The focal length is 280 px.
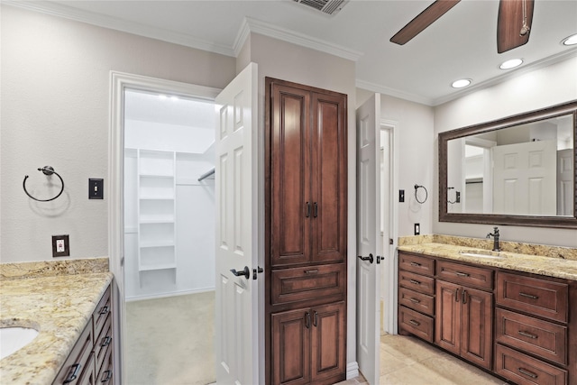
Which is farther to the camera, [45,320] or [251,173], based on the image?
[251,173]

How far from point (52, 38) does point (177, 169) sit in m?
2.63

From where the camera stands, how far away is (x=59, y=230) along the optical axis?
1705mm

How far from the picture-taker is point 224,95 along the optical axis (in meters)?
1.94

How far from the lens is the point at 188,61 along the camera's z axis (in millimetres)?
2051

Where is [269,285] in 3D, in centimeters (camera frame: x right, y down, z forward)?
(-13, 62, 185)

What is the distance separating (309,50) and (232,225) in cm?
141

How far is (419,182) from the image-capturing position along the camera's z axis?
3.12 meters

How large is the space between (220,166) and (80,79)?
39.7 inches

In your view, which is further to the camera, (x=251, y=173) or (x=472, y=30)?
(x=472, y=30)

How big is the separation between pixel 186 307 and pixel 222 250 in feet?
7.19

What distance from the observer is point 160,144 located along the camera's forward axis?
13.7 feet

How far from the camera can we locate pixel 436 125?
3227 millimetres

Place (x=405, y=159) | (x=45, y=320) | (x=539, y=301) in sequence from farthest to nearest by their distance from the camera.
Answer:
1. (x=405, y=159)
2. (x=539, y=301)
3. (x=45, y=320)

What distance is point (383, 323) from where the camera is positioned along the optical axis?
10.2ft

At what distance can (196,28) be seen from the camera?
75.2 inches

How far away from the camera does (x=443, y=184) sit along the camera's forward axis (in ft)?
10.2

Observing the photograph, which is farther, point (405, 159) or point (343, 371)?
point (405, 159)

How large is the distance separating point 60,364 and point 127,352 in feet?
6.98

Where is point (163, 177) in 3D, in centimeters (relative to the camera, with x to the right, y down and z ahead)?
(-186, -23, 414)

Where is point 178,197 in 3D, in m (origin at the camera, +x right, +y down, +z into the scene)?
(-1.69, 0.08, 4.26)

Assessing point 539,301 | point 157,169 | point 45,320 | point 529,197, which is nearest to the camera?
point 45,320

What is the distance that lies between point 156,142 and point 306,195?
3.15 m
